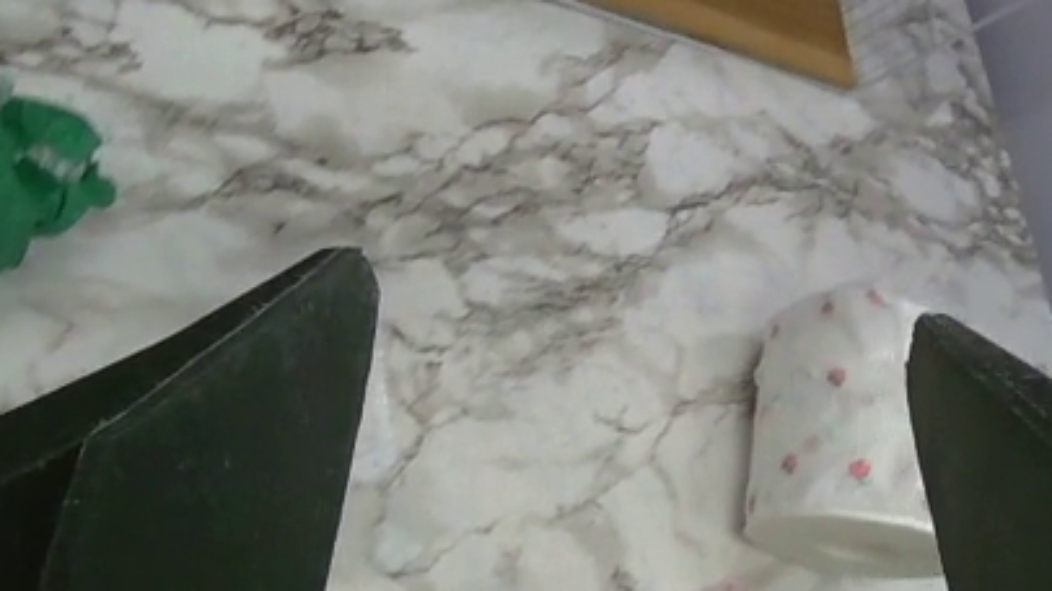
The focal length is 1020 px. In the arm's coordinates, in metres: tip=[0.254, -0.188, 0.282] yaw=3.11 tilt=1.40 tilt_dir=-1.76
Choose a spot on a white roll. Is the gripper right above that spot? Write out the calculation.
White roll: pixel (835, 491)
Going straight down, the gripper lands at: (107, 545)
Error right in the image ≈ 0.278 m
Error up in the image ≈ 0.043 m
Image right, in the arm's axes = (cos(yaw), sin(yaw)) = (cos(3.11), sin(3.11)) = (-1.000, 0.032)
Image up, in the arm's axes = (-sin(yaw), cos(yaw)) = (-0.032, -1.000)
Move = error right × image right + error up × image up = 0.278 × (-1.000, 0.032) + 0.043 × (-0.032, -1.000) = (-0.279, -0.034) m
New position = tip + move = (0.254, -0.188) + (-0.279, -0.034) = (-0.025, -0.222) m
Distance to move = √((-0.279)² + (-0.034)²) = 0.281 m
Lined up (within 0.02 m)? 0.281 ≥ 0.02, so no
